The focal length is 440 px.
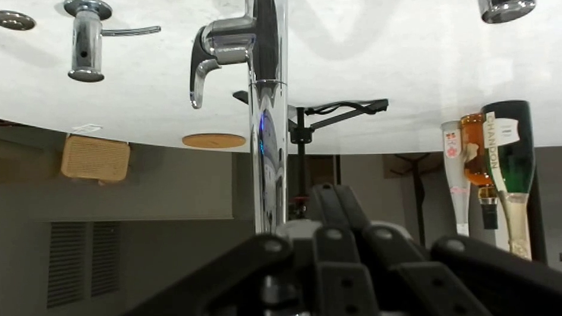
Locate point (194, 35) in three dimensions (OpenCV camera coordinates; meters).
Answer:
(-0.114, -0.161, 0.570)

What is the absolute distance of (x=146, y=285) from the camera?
7.690m

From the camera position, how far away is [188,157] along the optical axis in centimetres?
575.0

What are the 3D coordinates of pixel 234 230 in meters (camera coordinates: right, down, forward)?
(-0.803, 1.222, 7.342)

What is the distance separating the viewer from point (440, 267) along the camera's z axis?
106 millimetres

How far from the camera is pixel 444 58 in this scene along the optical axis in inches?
27.60

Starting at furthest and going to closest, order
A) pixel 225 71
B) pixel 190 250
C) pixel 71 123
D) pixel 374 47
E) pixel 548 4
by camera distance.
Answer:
pixel 190 250
pixel 71 123
pixel 225 71
pixel 374 47
pixel 548 4

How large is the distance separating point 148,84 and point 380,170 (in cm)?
509.6

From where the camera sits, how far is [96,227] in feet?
23.518

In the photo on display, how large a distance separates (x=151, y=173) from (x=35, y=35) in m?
5.433

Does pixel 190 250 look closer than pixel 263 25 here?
No

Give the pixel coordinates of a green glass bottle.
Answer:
(513, 172)

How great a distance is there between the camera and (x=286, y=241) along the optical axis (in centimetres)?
12.2

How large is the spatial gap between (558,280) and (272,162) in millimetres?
290

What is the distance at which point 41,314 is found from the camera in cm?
587.4

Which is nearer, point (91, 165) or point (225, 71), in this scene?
point (225, 71)

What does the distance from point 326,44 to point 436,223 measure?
4.836 meters

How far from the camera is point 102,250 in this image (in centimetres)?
727.3
